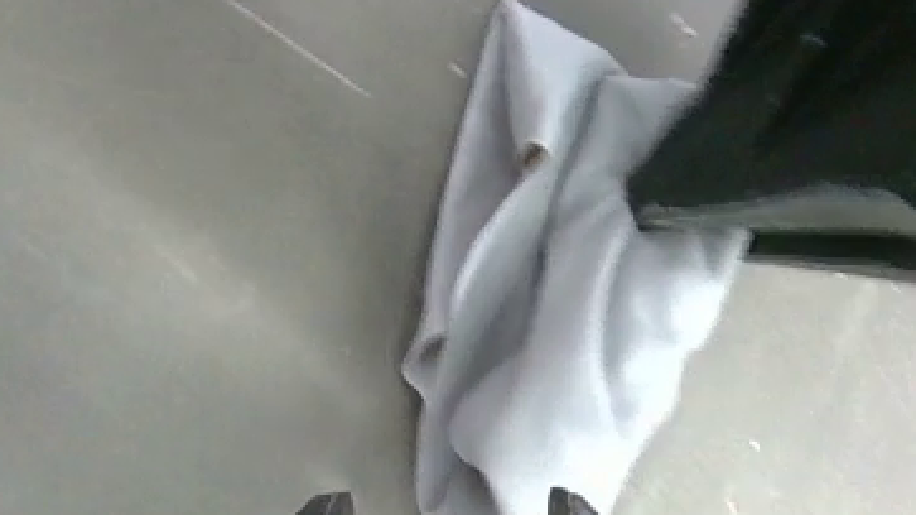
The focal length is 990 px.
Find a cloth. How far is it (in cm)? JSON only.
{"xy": [563, 321], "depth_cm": 20.6}
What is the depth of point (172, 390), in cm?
18.3
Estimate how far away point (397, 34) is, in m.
0.20
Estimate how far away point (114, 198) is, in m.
0.18
